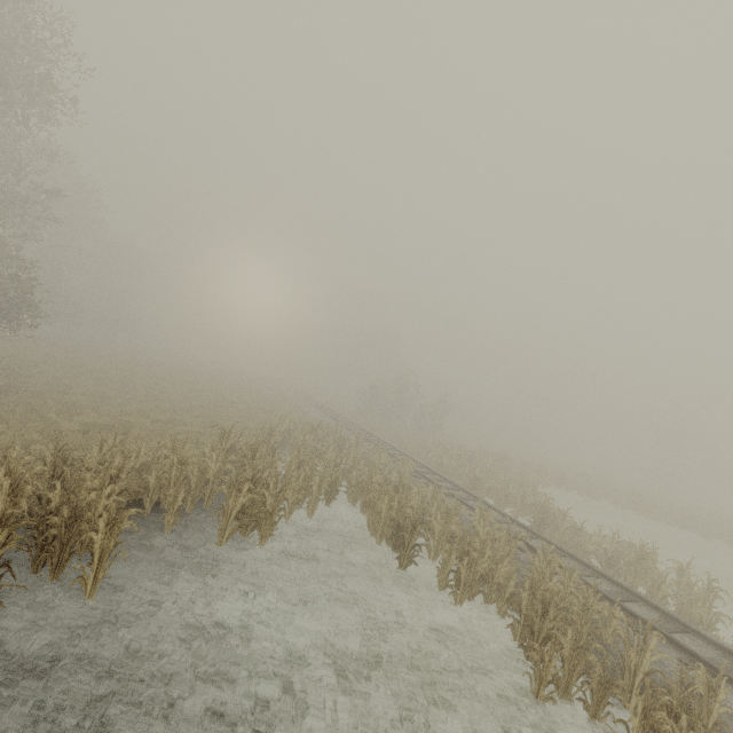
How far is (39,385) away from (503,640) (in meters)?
22.7

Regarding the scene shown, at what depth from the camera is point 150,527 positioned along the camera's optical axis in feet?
30.0

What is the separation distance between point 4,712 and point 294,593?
4780 millimetres

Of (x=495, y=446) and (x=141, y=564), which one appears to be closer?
(x=141, y=564)

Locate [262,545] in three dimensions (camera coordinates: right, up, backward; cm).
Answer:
(-273, -473, -966)

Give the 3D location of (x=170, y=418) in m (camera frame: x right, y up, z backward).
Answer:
(-9.90, -2.63, -18.47)

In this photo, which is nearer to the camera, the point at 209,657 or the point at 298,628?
the point at 209,657

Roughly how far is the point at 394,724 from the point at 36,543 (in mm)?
6847

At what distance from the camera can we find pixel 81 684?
5.02 m

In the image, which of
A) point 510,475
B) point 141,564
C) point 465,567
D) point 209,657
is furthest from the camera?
point 510,475

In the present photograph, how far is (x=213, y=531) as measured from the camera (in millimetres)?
9781

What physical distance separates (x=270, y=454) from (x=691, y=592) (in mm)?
14909

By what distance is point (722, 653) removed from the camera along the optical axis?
8.92 metres

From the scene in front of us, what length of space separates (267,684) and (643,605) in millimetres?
10930

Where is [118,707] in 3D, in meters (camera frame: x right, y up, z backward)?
(-3.29, -4.52, -4.87)

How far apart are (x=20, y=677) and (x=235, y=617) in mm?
3058

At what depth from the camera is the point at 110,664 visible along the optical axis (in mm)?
5402

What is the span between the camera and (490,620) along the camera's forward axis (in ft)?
31.1

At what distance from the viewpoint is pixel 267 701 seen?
5.54 meters

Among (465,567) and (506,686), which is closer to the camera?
(506,686)

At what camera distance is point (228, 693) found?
18.0 ft

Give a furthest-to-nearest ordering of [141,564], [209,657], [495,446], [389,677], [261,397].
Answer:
[495,446] → [261,397] → [141,564] → [389,677] → [209,657]

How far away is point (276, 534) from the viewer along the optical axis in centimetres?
1064
